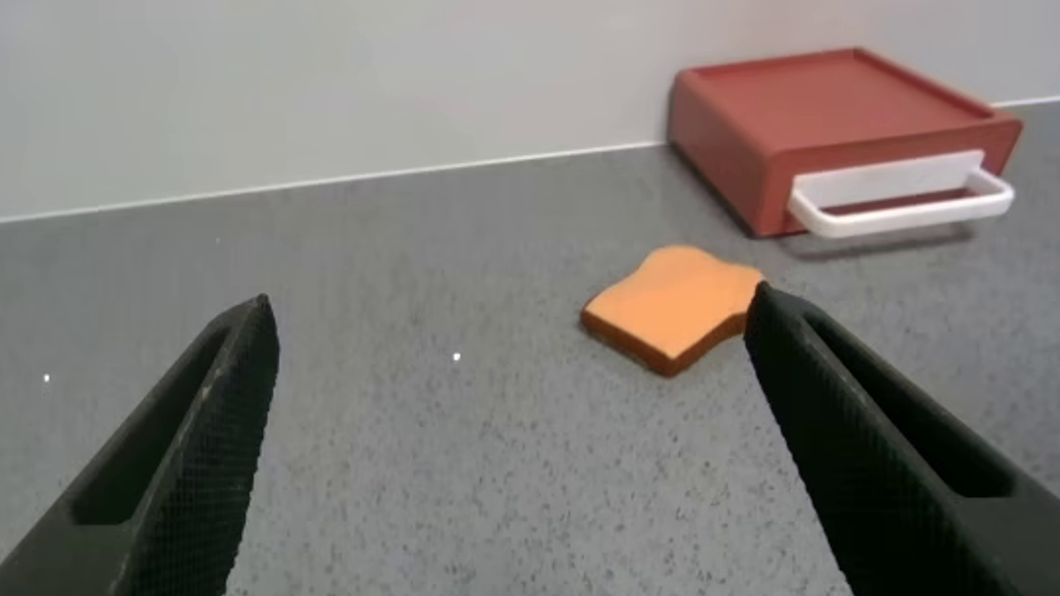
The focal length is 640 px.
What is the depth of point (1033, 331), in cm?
41.4
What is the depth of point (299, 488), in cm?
37.4
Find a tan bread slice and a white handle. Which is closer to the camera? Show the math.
Tan bread slice: at (669, 311), depth: about 43.3 cm
White handle: at (950, 172), depth: about 49.5 cm
Comparison: 43.3 < 49.5
Closer to the camera: tan bread slice
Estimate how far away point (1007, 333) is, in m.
0.415
